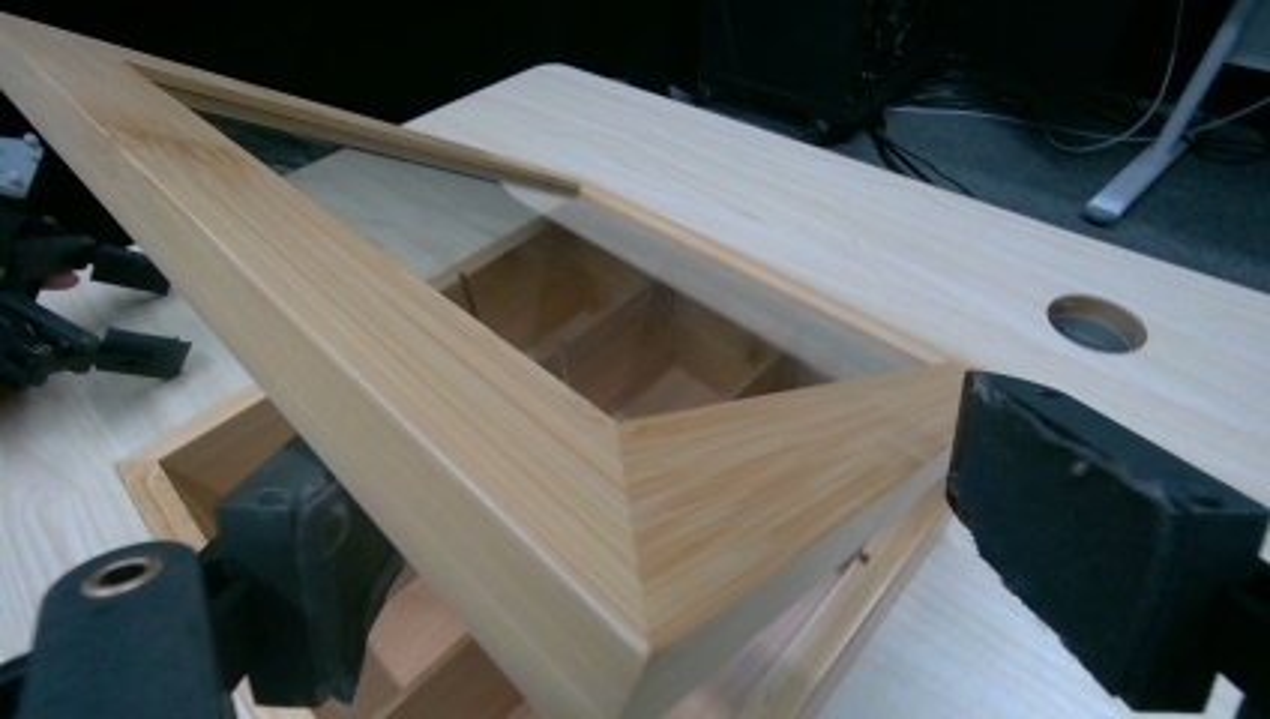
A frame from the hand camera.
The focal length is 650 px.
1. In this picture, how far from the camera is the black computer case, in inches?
Approximately 62.2 in.
